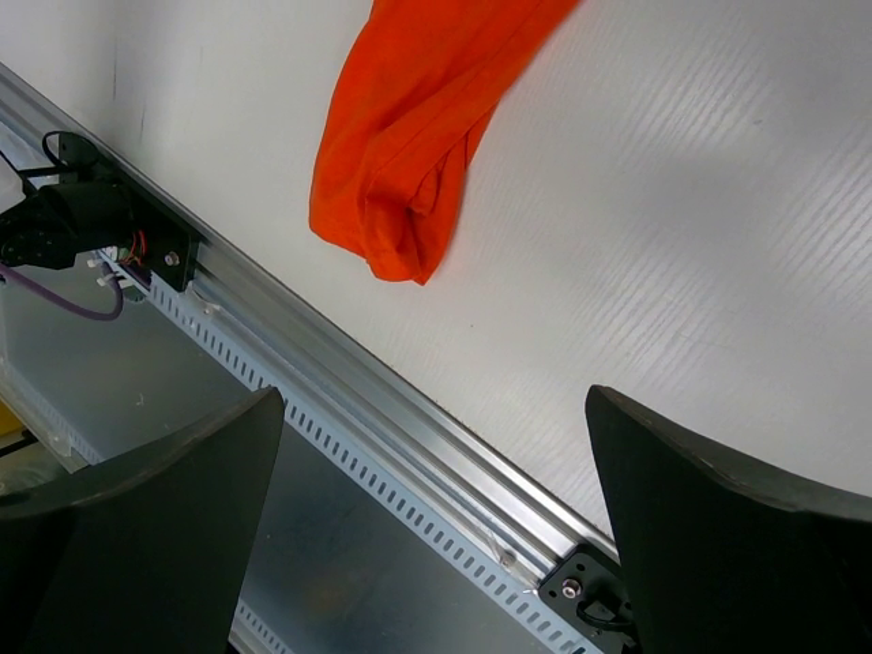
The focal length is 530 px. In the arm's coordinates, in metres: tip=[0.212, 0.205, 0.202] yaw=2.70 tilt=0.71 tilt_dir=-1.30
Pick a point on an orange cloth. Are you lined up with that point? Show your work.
Orange cloth: at (431, 67)
Where the gripper would land, going straight down: (599, 258)
Offset right in the image ≈ -0.097 m
Offset up in the image ≈ 0.102 m
Image right, in the arm's axes = (cos(yaw), sin(yaw)) = (cos(2.70), sin(2.70)) = (-0.904, 0.427)
Image up, in the arm's axes = (-sin(yaw), cos(yaw)) = (-0.427, -0.904)
Move = offset right × image right + offset up × image up = -0.097 × (-0.904, 0.427) + 0.102 × (-0.427, -0.904) = (0.044, -0.134) m
Goal = tip + move = (0.212, 0.205) + (0.044, -0.134) = (0.256, 0.071) m
Distance to move = √(0.044² + (-0.134)²) = 0.141 m
Lined up (within 0.02 m)? 0.141 ≥ 0.02, so no
